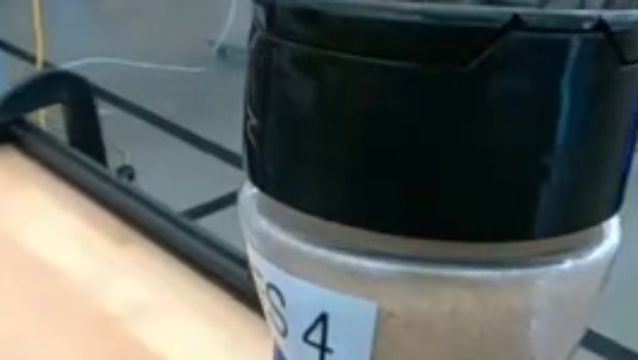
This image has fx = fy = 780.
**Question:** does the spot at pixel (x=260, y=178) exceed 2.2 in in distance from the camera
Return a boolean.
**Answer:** true

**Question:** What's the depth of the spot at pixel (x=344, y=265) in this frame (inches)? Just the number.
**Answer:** 3.0

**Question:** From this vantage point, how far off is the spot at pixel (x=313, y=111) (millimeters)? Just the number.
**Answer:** 75

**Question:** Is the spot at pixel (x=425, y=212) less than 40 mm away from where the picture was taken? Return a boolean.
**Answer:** false

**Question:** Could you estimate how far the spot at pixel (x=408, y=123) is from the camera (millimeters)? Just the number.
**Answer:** 71

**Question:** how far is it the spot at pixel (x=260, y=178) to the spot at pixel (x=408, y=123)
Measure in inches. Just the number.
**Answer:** 0.8

